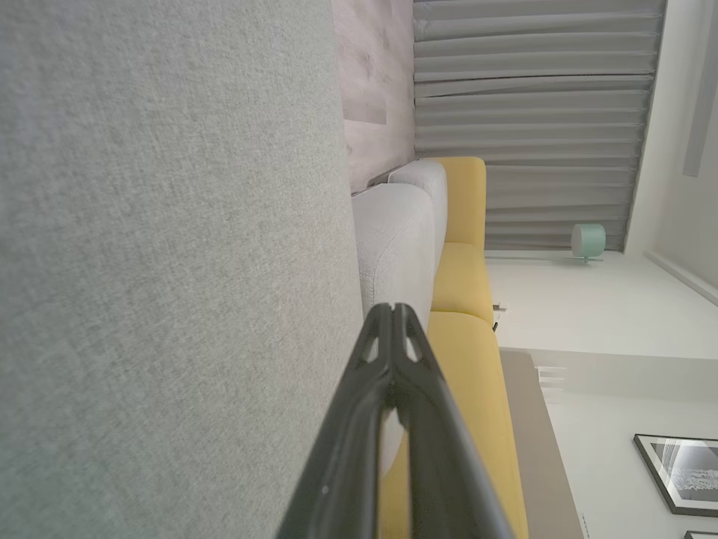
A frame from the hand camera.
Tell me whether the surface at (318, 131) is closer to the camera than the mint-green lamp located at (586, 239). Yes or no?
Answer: Yes.
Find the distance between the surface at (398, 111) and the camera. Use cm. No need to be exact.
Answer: 262 centimetres.
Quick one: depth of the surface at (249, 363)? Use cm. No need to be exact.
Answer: 18 centimetres.
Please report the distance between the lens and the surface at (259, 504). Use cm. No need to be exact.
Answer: 19 centimetres.
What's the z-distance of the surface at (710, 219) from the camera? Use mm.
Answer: 2509 millimetres.
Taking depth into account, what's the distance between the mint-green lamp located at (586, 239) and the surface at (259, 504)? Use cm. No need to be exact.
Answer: 339 centimetres.
